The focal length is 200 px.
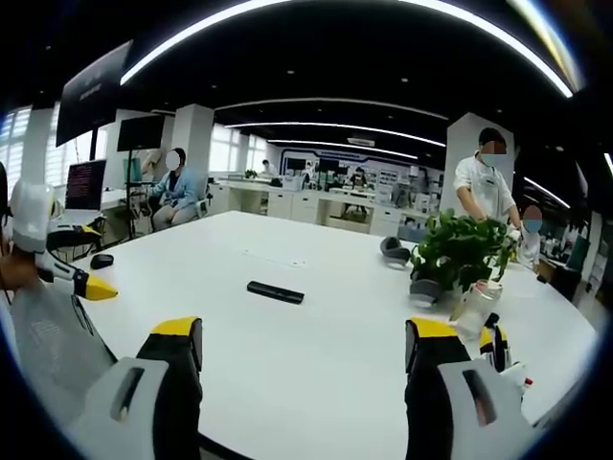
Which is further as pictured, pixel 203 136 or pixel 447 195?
pixel 203 136

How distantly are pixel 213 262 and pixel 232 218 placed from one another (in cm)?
61.1

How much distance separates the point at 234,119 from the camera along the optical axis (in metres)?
4.00

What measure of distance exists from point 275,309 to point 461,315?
466 mm

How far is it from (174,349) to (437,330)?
0.12 m

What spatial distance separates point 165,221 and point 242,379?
7.076 feet

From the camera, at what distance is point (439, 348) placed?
0.06m

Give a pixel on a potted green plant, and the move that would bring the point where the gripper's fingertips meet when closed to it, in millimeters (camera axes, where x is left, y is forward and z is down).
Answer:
[465, 251], offset (-443, 311, 1)

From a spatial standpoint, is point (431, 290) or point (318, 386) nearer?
point (318, 386)

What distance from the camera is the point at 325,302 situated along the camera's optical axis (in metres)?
0.50

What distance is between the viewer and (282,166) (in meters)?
5.10

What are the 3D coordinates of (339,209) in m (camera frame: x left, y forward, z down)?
(-0.787, 4.494, -0.503)

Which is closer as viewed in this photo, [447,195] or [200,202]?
[200,202]

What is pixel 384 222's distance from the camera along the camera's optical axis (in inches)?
102.30

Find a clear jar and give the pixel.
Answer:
[476,311]

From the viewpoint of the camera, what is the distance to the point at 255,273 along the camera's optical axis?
1.970 feet

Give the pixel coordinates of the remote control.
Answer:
[275, 292]

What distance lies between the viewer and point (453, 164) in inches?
85.61

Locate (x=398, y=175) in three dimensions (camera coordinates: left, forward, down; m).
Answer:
(-2.328, 4.481, -1.380)

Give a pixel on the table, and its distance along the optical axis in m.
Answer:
(316, 364), 0.304 m

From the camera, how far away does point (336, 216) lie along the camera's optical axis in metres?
4.46
